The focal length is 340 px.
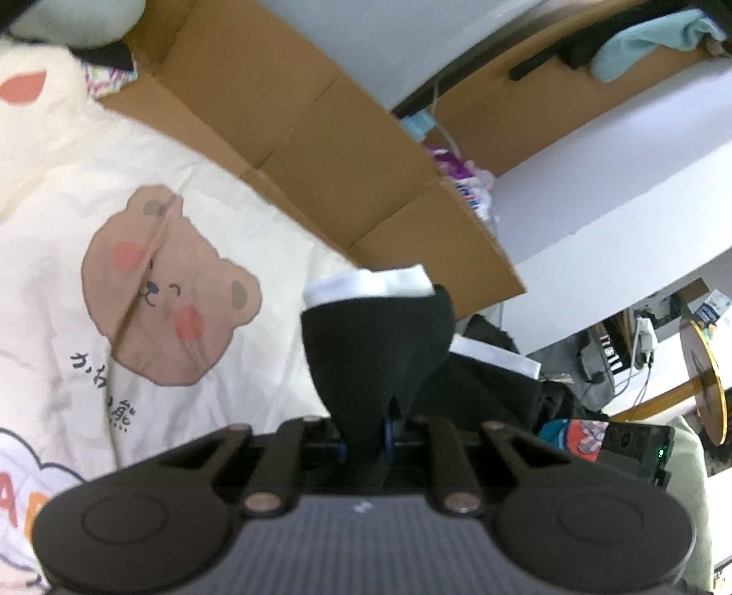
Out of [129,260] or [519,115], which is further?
[519,115]

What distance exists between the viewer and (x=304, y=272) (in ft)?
1.49

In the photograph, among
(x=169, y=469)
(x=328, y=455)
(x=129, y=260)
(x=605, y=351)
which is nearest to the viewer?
(x=169, y=469)

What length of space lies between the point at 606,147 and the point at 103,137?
2.734 feet

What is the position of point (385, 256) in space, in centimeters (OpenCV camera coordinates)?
(4.5, -11.4, 55.5)

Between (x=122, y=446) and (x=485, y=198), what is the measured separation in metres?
0.61

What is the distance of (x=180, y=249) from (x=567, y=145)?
2.497 ft

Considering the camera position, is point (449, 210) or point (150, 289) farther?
point (449, 210)

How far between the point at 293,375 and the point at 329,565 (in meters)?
0.34

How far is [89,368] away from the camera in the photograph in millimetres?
213

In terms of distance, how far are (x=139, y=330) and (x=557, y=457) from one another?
0.32 m

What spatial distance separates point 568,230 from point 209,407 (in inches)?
22.46

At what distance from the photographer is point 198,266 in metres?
0.33

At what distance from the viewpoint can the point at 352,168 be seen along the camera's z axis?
0.49m

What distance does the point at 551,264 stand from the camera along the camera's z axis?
517mm

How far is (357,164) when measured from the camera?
48.9 centimetres

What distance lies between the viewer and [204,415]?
279 millimetres

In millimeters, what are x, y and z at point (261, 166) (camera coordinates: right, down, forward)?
(-165, -269, 515)

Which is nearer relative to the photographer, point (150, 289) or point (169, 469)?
point (169, 469)

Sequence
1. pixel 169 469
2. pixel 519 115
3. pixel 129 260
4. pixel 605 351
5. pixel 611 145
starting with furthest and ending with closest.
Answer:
pixel 605 351 > pixel 519 115 > pixel 611 145 > pixel 129 260 > pixel 169 469

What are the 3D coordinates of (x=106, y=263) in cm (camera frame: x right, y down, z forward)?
(-24.1, -5.9, 25.2)

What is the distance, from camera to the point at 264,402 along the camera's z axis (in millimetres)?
332

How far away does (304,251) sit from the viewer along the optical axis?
47.1 centimetres
